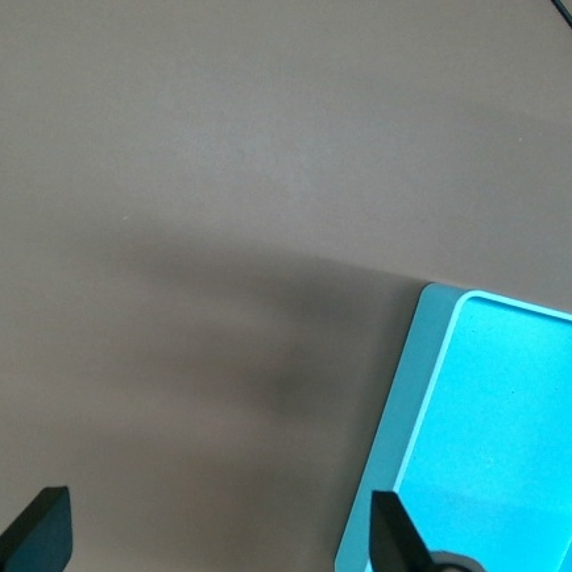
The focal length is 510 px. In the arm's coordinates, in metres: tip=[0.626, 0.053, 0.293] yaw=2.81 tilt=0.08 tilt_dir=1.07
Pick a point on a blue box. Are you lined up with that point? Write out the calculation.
Blue box: at (526, 440)
Where the gripper would land: (247, 324)
Gap right in the image ≈ 0.258 m
Gap up in the image ≈ -0.112 m
Image right, in the arm's axes = (cos(yaw), sin(yaw)) = (cos(2.81), sin(2.81)) = (-0.946, 0.326)
Image up, in the arm's axes = (-sin(yaw), cos(yaw)) = (-0.326, -0.946)
Move = gap right × image right + gap up × image up = 0.258 × (-0.946, 0.326) + (-0.112) × (-0.326, -0.946) = (-0.208, 0.190) m
Target = tip + move = (0.626, 0.053) + (-0.208, 0.190) = (0.418, 0.243) m
Length of the move = √((-0.208)² + 0.190²) = 0.282 m
Lined up (within 0.02 m)? 0.282 ≥ 0.02, so no
